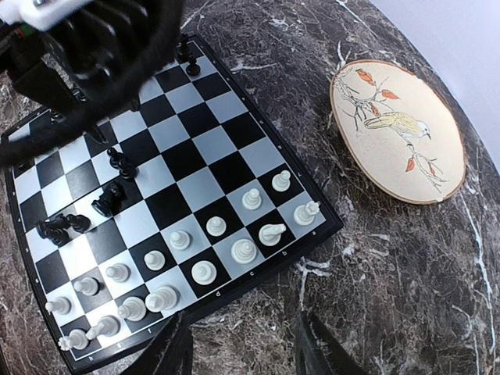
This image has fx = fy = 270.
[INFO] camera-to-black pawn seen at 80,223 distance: 199 mm
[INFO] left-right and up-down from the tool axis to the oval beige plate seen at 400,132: Right by 186 mm and up by 28 mm
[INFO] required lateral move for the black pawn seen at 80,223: Left
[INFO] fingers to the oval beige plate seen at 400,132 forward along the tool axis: 217 mm
